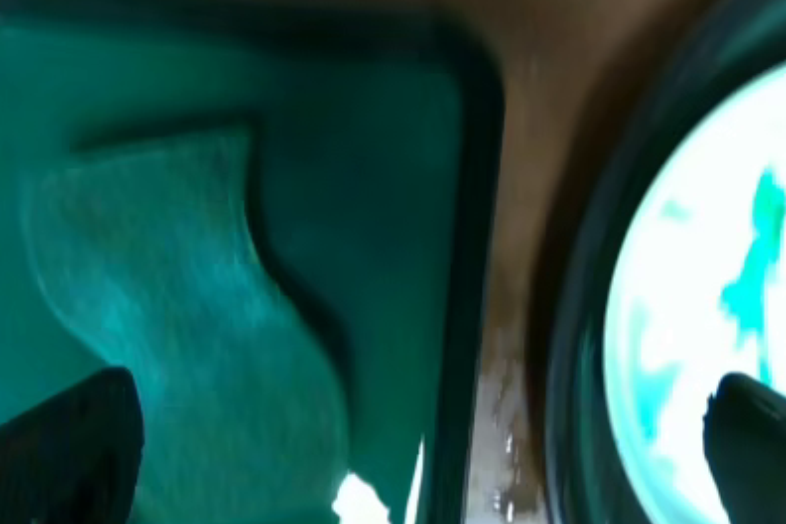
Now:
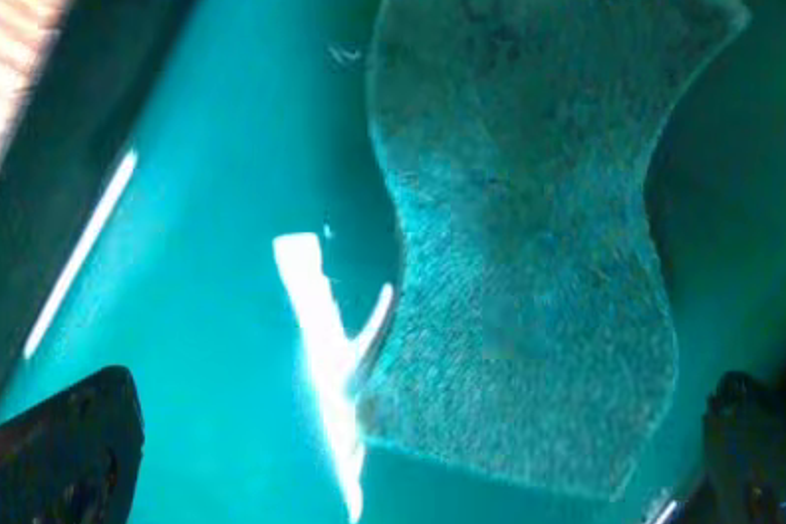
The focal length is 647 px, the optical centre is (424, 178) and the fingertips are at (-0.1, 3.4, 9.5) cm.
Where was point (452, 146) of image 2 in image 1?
[105, 304]
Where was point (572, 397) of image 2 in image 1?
[263, 437]
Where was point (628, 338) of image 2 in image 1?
[284, 378]
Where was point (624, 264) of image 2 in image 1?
[263, 329]
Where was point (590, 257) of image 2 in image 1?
[234, 334]
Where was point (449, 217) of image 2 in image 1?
[129, 348]
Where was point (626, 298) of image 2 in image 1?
[272, 351]
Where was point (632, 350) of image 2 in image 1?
[291, 385]
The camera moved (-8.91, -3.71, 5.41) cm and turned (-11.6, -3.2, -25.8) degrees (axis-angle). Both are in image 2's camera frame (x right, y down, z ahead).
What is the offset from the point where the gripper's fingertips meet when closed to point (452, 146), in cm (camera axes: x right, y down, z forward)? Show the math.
Same point in image 1: (105, 304)
Lens distortion: small
Corrected for the turn = (105, 304) rotated by (11.6, 3.2, 25.8) degrees = (153, 35)
Parallax in x = 153 - 452 = -299 px
Pixels from centre = 153 - 424 = -271 px
Depth = (focal length · move right - pixels from centre · move ahead) / parallax = (647 · (-8.91) - (-271) · 5.41) / (-299) = (-5764.77 - (-1466.11)) / (-299) = -4298.66 / (-299) = 14.4 cm
Right of the camera = (x - centre x) · depth / focal length = (452 - 424) · 14.4 / 647 = 0.6 cm
Down from the camera = (y - centre y) · depth / focal length = (146 - 178) · 14.4 / 647 = -0.7 cm
Offset = (right, down, depth) - fingertips = (0.6, -0.7, 14.4) - (-0.1, 3.4, 9.5) = (0.7, -4.1, 4.9) cm
Is that point where the fingertips would close? no
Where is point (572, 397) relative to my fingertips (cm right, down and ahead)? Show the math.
Same point in image 1: (263, 437)
Lens distortion: small
Corrected for the turn = (263, 437) rotated by (11.6, 3.2, 25.8) degrees = (244, 216)
Parallax in x = 244 - 572 = -328 px
Pixels from centre = 244 - 424 = -180 px
Depth = (focal length · move right - pixels from centre · move ahead) / parallax = (647 · (-8.91) - (-180) · 5.41) / (-328) = (-5764.77 - (-973.8)) / (-328) = -4790.97 / (-328) = 14.6 cm
Right of the camera = (x - centre x) · depth / focal length = (572 - 424) · 14.6 / 647 = 3.3 cm
Down from the camera = (y - centre y) · depth / focal length = (397 - 178) · 14.6 / 647 = 4.9 cm
Offset = (right, down, depth) - fingertips = (3.3, 4.9, 14.6) - (-0.1, 3.4, 9.5) = (3.4, 1.5, 5.1) cm
Is that point where the fingertips would close? no
